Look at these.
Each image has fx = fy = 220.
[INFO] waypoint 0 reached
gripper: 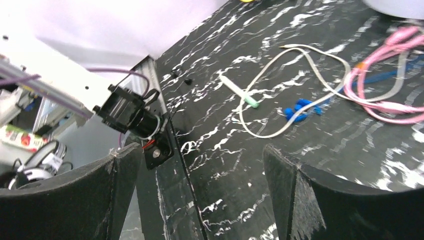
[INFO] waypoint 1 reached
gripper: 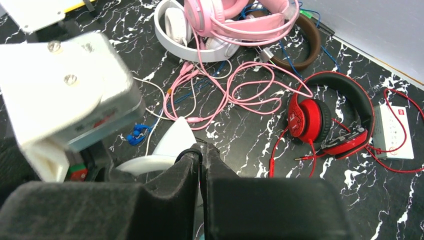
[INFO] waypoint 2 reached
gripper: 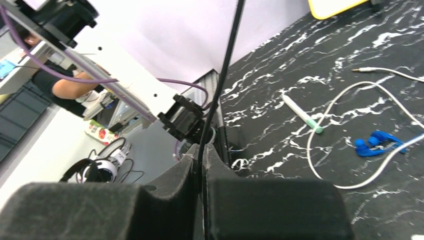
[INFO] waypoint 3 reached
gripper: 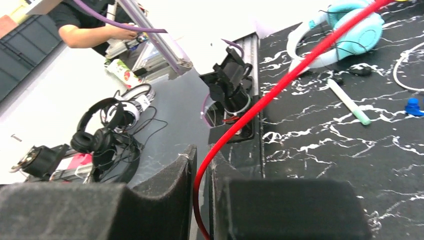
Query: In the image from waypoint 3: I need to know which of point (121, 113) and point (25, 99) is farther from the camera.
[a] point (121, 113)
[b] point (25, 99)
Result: b
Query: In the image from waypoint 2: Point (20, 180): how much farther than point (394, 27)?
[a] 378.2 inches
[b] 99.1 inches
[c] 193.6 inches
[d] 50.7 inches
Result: d
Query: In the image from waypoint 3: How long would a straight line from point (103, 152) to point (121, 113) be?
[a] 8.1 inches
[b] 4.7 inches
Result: b
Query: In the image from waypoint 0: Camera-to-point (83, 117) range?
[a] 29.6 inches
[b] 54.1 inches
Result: a
